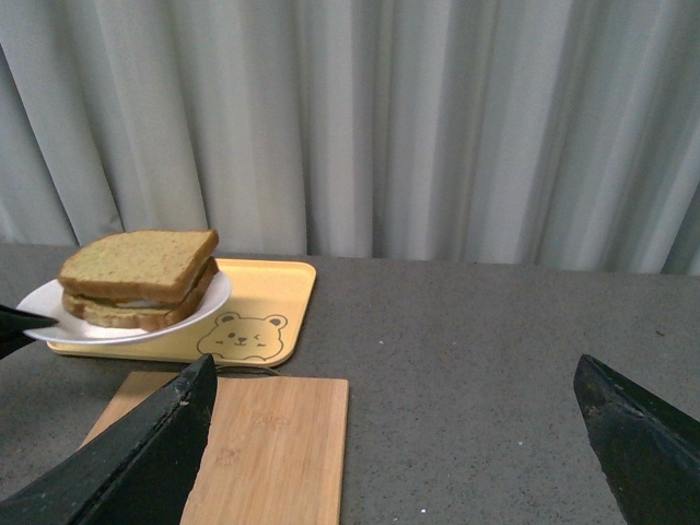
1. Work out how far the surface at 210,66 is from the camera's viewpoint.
0.593 m, roughly.
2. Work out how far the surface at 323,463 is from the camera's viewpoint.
0.375 m, roughly.
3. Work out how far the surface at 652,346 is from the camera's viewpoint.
0.530 m, roughly.
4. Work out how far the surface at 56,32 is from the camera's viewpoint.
0.578 m, roughly.
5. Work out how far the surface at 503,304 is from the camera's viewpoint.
0.607 m, roughly.
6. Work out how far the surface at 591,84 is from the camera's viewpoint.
0.604 m, roughly.
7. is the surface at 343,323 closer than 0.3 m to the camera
no
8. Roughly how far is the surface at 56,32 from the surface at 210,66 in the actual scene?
Roughly 0.206 m.
